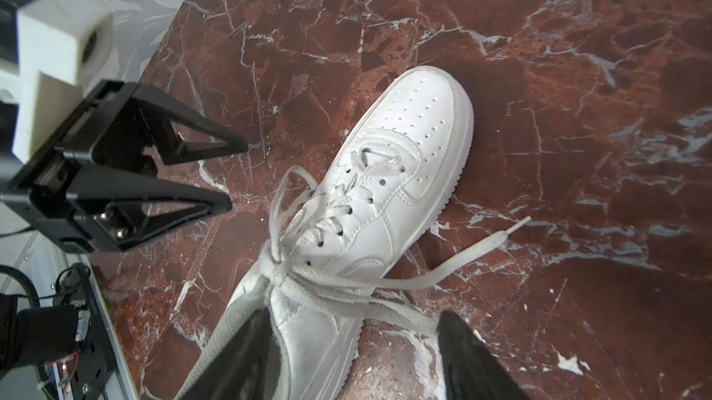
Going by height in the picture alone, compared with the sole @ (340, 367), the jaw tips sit higher.
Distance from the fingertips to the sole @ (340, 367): 13.7 centimetres.
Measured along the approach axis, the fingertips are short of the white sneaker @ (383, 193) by 8.3 centimetres.
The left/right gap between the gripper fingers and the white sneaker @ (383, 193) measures 2.2 centimetres right.
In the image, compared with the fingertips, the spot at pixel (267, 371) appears lower.
